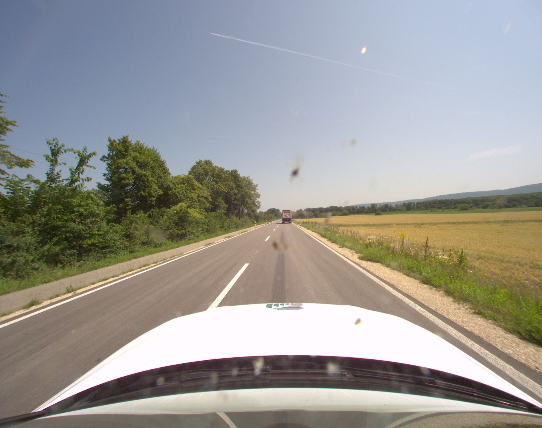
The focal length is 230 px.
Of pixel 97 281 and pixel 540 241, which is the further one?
pixel 540 241

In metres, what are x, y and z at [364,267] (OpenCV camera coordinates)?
(2.76, 1.57, 6.58)

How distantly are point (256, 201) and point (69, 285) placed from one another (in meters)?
68.6

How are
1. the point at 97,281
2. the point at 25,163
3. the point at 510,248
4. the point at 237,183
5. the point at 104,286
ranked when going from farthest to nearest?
the point at 237,183 > the point at 510,248 > the point at 25,163 > the point at 97,281 > the point at 104,286

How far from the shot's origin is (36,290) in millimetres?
6985

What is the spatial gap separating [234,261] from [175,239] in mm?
13874

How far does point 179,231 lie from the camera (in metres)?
19.9

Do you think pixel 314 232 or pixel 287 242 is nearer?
pixel 287 242

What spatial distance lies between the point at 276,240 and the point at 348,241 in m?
4.79

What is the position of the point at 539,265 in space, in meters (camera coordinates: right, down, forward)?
(8.87, 1.67, 7.13)

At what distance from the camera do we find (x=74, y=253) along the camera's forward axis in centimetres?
1068

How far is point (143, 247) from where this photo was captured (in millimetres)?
15650

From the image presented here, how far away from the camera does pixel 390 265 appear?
23.4 feet

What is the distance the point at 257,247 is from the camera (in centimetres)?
1193

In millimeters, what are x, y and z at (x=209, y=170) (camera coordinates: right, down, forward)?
(-10999, -7617, 41791)

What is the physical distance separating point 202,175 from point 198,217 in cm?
2027

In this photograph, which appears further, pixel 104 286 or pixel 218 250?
pixel 218 250

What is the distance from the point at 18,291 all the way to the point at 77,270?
243 cm

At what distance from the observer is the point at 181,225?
2116 cm

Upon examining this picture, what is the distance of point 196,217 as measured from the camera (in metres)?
22.8

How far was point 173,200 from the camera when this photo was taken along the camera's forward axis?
85.8 feet

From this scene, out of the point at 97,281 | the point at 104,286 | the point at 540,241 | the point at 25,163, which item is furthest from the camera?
the point at 540,241

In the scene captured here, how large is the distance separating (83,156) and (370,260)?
12.7 meters
